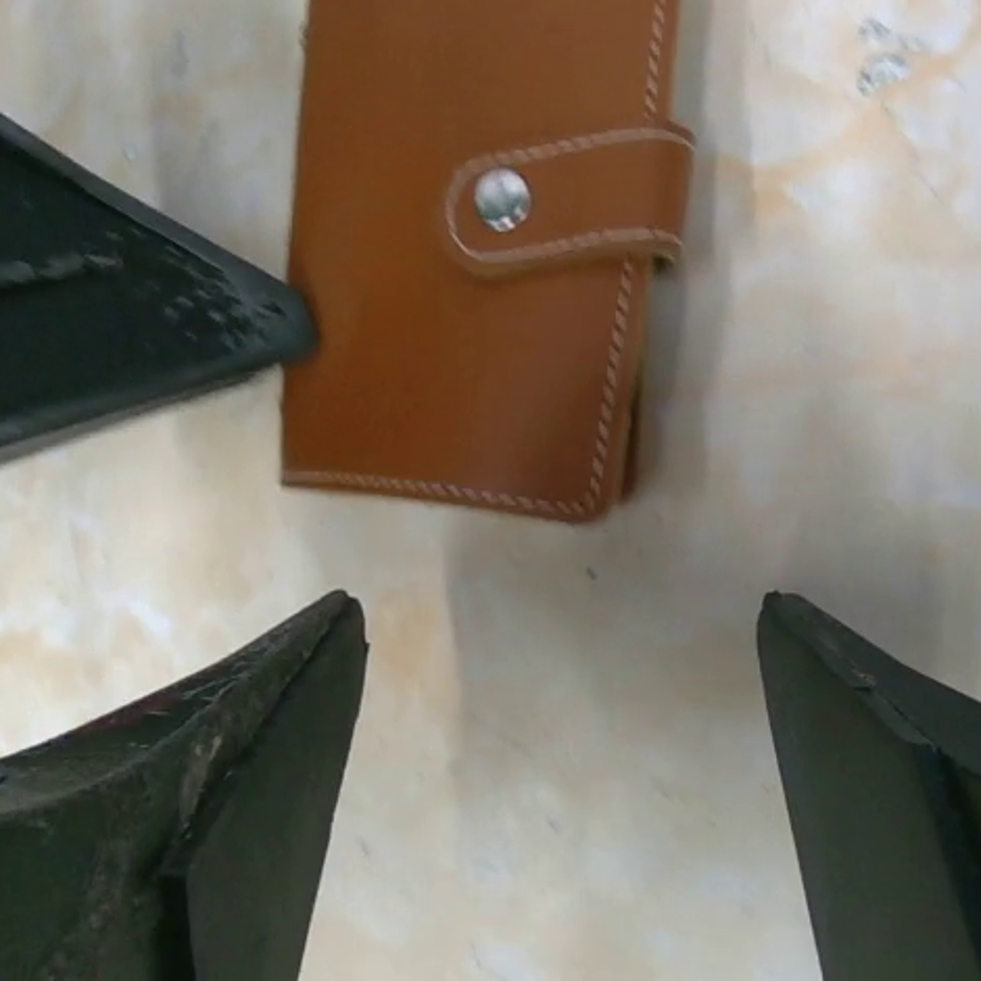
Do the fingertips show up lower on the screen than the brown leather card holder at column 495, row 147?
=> Yes.
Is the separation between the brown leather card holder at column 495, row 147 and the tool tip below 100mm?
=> Yes.
